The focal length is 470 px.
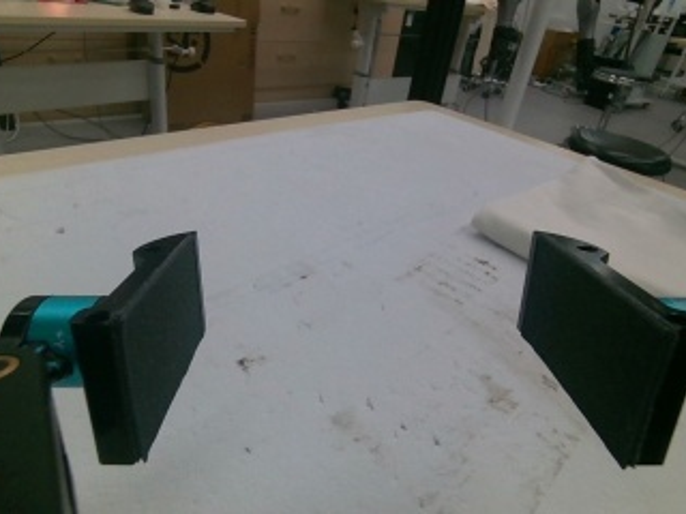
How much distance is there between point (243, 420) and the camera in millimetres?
182

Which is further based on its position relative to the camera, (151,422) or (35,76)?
(35,76)

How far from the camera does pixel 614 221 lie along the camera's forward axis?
0.396 metres

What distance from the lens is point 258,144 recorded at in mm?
445

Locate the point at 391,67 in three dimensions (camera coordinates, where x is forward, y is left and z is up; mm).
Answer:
(2864, -293, 1164)

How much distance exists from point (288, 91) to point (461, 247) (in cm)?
270.8

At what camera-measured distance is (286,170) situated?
0.401 metres

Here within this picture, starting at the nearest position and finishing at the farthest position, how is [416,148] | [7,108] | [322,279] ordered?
[322,279], [416,148], [7,108]

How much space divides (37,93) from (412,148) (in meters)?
1.563

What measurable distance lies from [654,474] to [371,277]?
0.523 feet

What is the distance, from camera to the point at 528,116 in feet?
10.204

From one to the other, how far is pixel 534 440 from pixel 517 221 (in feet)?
0.586

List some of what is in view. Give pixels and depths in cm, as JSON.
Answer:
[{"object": "cloth", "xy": [639, 225], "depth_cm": 40.6}]

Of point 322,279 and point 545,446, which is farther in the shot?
point 322,279

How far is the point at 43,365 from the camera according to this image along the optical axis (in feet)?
0.209

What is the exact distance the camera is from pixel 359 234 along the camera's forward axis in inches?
12.71

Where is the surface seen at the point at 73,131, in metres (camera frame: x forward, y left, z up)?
(2.037, 1.215, 0.567)

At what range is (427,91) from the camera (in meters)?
1.457
